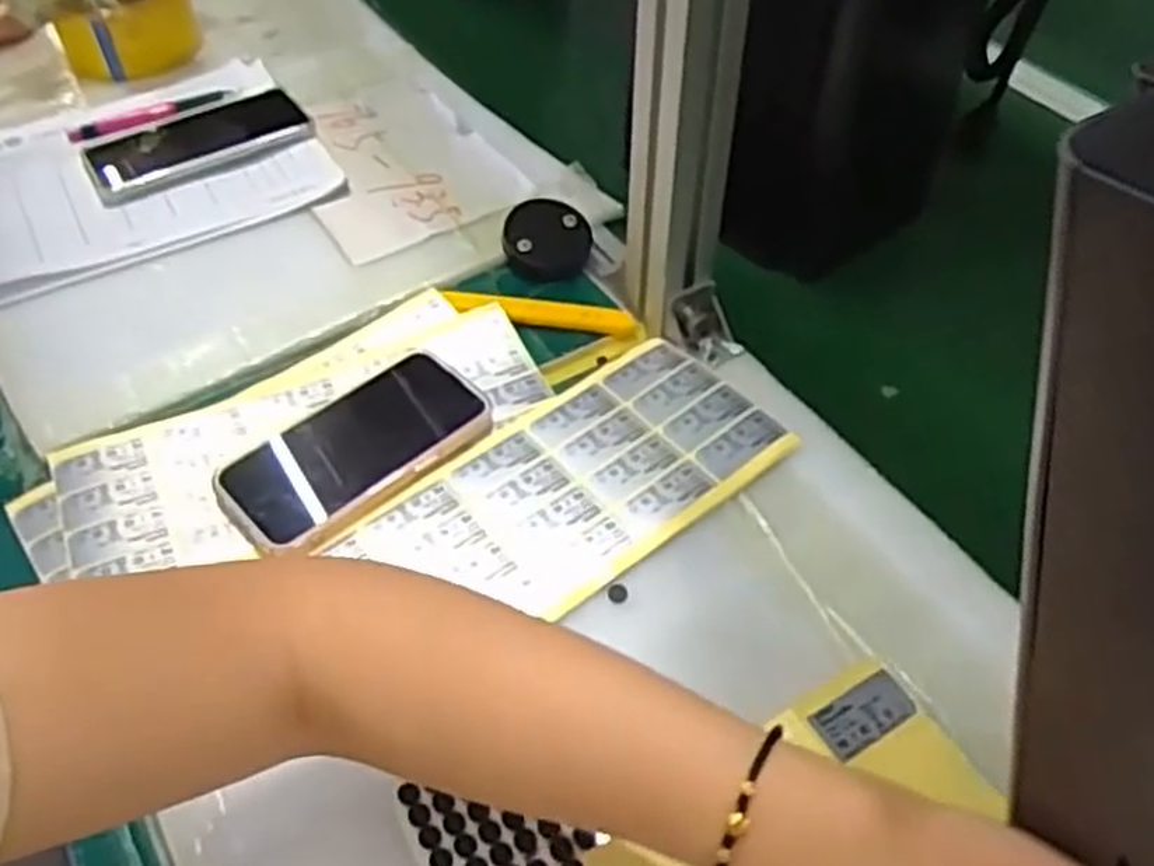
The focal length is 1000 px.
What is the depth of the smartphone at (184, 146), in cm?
77.3
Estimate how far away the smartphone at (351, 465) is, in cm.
57.0
